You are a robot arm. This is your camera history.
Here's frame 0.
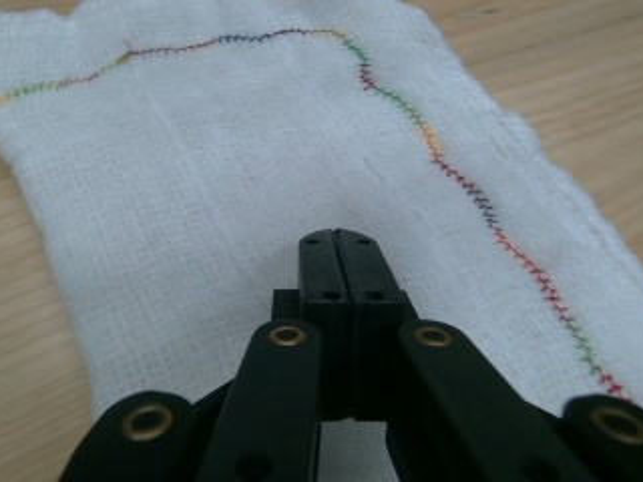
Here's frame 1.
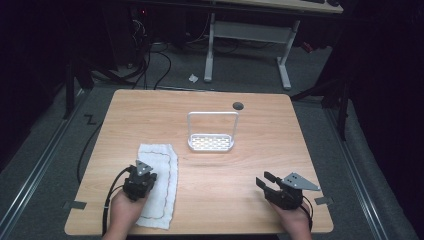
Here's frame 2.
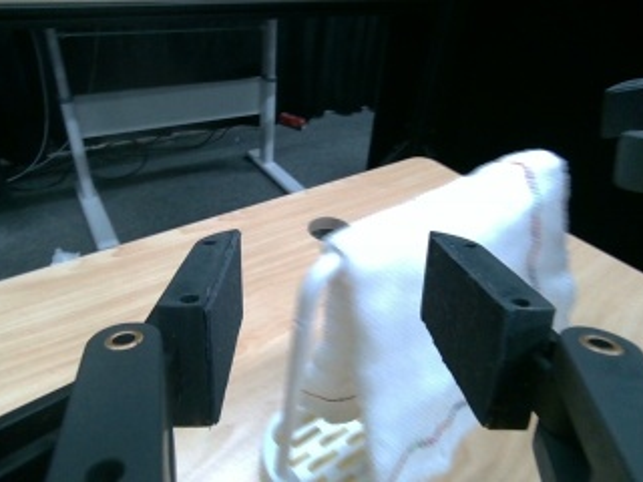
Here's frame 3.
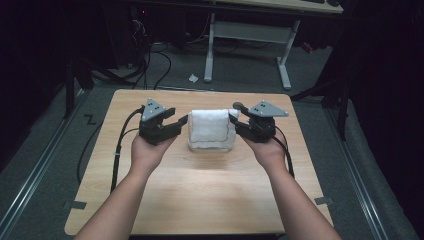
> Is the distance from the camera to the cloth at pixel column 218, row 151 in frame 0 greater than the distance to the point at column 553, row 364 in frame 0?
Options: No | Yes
Yes
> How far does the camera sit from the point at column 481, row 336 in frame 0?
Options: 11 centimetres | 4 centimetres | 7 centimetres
11 centimetres
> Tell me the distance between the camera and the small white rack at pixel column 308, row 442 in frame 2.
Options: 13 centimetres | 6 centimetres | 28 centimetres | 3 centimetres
28 centimetres
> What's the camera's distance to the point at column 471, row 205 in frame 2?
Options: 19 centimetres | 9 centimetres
19 centimetres
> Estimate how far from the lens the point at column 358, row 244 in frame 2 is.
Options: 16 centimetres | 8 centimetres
16 centimetres
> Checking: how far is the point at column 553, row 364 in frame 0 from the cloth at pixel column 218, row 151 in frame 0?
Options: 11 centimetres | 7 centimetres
11 centimetres
